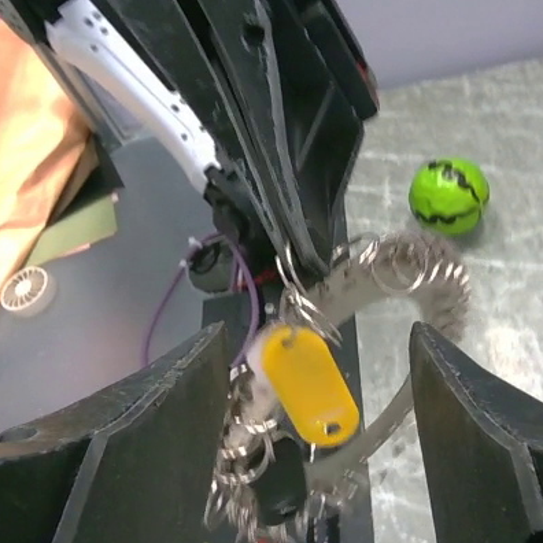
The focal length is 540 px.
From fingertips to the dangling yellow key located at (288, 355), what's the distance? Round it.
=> about 3 cm
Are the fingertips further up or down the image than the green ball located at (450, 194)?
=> down
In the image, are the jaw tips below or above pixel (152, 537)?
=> above
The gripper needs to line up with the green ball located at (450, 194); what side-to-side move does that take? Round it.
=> right: 11 cm
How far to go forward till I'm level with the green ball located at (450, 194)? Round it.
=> about 32 cm
